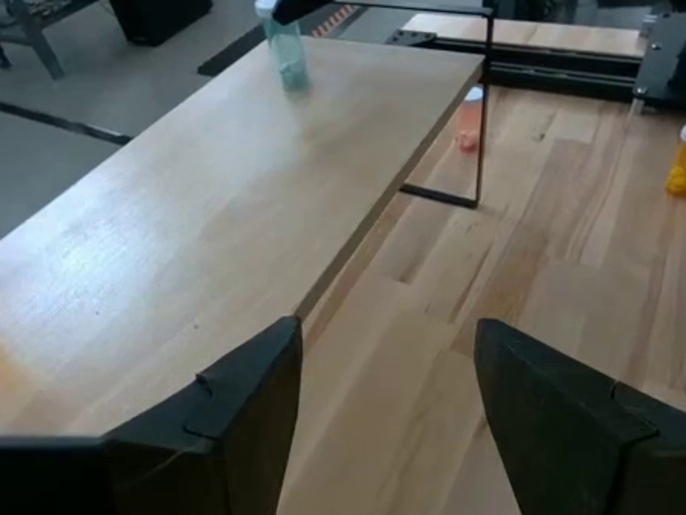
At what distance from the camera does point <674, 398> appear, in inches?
12.4
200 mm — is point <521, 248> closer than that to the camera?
no
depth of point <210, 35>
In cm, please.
309.1
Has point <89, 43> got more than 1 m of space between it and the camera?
yes
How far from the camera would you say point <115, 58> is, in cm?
308.1
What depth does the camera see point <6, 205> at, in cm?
213.2
